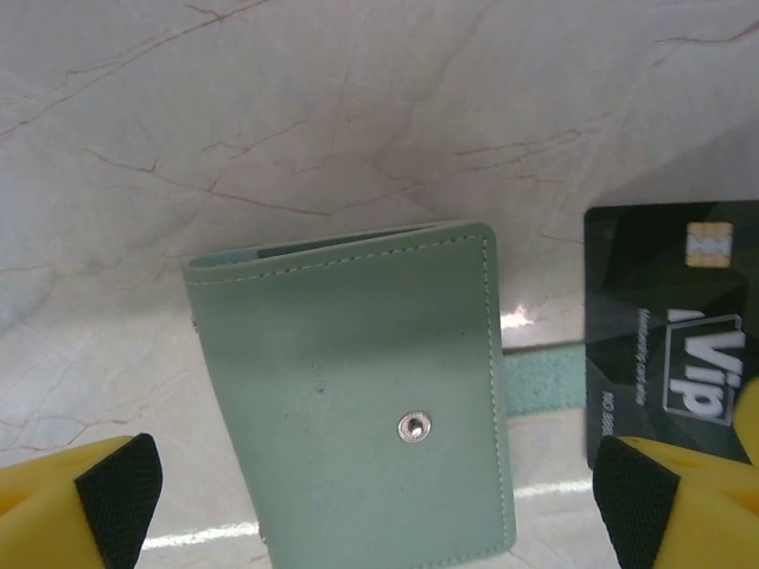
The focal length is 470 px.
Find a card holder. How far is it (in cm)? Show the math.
Position in the image: (351, 346)
Endpoints: (226, 422), (503, 386)
Size in the image = √((503 - 226)² + (422 - 386)²) = 279 px
Real size ≈ 7.4 cm
Depth = focal length · real size / size in the image = 470 · 7.4 / 279 = 12.5 cm
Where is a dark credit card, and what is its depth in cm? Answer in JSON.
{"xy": [673, 267], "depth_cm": 11.9}
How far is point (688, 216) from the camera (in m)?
0.115
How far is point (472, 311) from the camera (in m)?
0.117
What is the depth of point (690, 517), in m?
0.066
